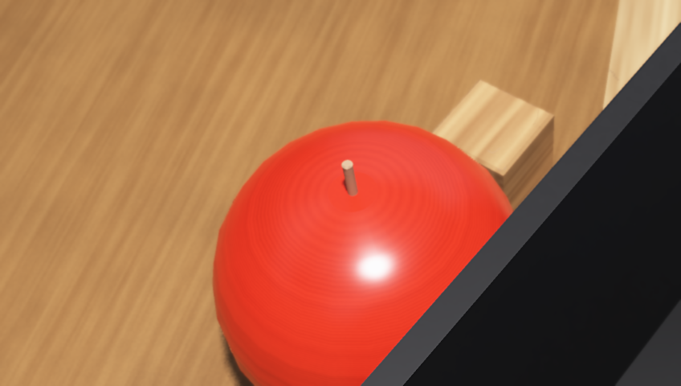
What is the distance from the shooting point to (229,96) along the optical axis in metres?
0.38

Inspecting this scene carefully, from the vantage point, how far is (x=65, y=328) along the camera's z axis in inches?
13.28

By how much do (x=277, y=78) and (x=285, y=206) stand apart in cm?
12.9

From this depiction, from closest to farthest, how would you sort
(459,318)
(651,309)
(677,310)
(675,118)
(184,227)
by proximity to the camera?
(459,318) < (675,118) < (651,309) < (677,310) < (184,227)

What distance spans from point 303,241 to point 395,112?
4.78 inches

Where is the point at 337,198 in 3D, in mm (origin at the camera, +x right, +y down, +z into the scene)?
(-1, 1, 261)

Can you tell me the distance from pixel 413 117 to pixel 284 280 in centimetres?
12.4

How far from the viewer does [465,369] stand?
0.20 metres

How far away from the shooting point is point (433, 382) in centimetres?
18.9

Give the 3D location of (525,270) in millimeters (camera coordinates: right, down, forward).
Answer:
(32, 13, 198)

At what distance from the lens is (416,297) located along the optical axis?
253 millimetres

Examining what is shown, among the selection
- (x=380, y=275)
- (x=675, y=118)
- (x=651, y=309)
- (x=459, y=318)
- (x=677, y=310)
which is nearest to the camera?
(x=459, y=318)

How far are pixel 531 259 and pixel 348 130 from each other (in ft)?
0.30

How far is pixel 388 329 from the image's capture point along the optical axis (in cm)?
25.2

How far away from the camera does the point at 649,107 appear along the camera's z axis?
208 mm

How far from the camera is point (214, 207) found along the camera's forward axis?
35.7 centimetres

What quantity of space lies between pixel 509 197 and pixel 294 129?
0.08 m

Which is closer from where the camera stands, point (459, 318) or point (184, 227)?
point (459, 318)

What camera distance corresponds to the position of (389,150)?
0.27 metres

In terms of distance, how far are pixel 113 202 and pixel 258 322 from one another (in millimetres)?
117

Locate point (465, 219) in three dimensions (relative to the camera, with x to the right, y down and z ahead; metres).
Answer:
(0.029, 0.006, 0.261)

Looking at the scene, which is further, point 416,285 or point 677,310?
point 677,310
